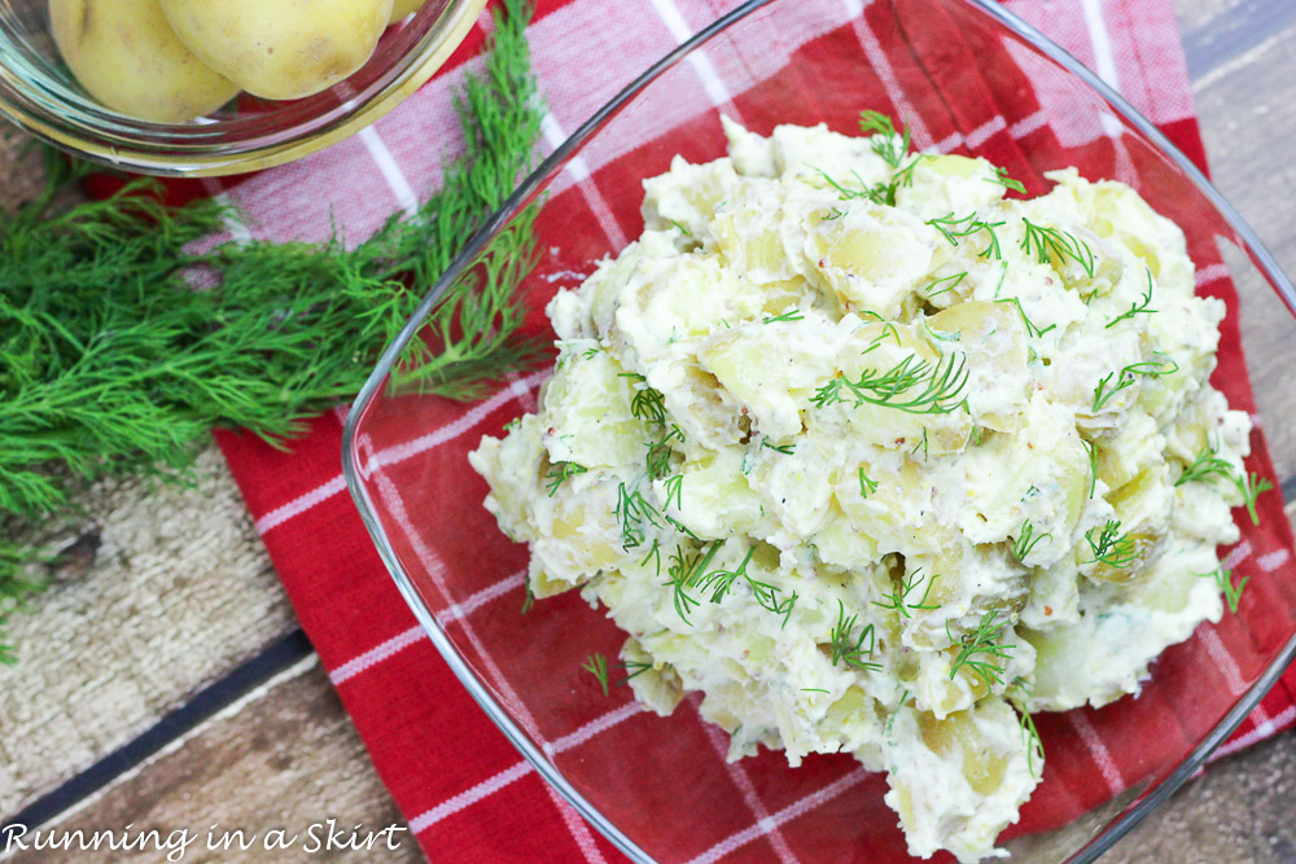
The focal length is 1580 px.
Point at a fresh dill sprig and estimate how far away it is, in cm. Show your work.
Location: (903, 386)
Edge pixels: (814, 395), (967, 380)
Size in pixels = sqrt((967 - 814)**2 + (395 - 380)**2) = 154 px
Actual size ~ 3.5 cm
Distance = focal length * actual size / size in pixels = 1580 * 3.5 / 154 = 35.9 cm
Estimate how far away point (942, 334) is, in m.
0.369
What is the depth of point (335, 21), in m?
0.406
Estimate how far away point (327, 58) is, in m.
0.415
